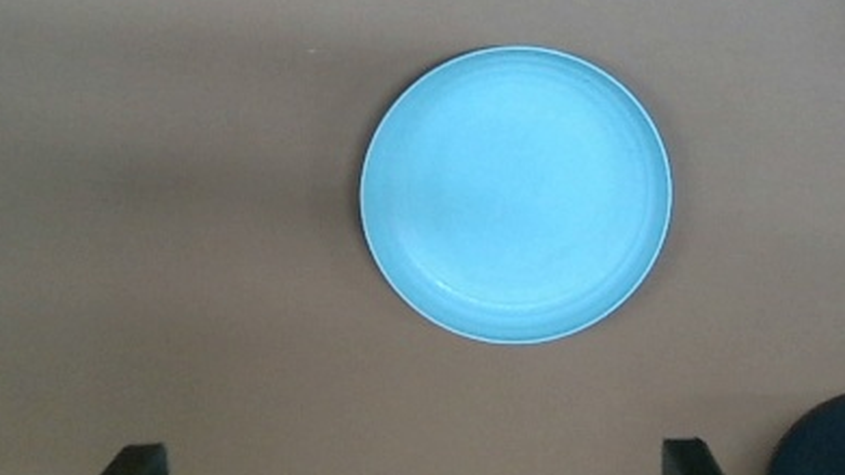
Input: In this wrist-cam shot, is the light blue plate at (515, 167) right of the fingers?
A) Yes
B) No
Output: A) Yes
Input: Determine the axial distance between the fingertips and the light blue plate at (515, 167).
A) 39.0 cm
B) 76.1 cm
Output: A) 39.0 cm
